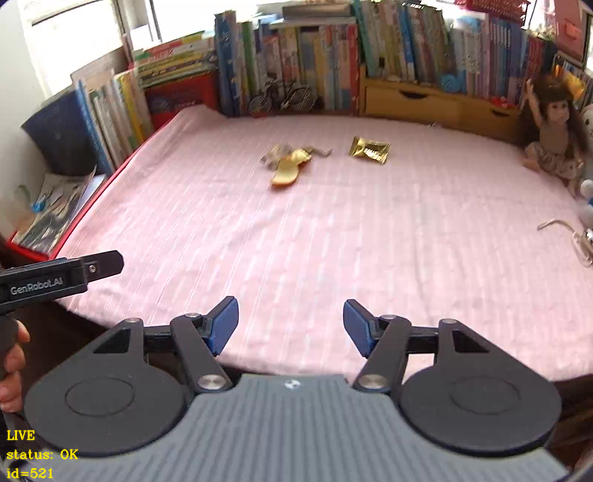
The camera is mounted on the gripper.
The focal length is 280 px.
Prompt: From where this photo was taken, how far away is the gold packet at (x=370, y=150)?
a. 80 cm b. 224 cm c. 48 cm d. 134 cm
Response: c.

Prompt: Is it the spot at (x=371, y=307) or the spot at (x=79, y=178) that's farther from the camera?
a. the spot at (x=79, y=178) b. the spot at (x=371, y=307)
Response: a.

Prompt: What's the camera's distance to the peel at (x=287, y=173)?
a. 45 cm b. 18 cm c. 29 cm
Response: a.

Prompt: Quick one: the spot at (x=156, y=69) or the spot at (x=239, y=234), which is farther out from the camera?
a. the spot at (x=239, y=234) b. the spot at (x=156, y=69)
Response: b.

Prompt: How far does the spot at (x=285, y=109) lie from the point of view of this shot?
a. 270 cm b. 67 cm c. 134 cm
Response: b.

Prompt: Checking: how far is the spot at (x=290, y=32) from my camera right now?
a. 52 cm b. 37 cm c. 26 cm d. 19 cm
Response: a.

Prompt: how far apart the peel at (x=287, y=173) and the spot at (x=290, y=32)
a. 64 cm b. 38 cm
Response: b.

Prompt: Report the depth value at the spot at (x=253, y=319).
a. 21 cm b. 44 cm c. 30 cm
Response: c.

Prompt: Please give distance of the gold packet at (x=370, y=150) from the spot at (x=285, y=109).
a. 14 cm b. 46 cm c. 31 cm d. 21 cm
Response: c.

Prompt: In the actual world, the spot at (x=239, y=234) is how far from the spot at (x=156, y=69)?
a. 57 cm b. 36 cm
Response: a.

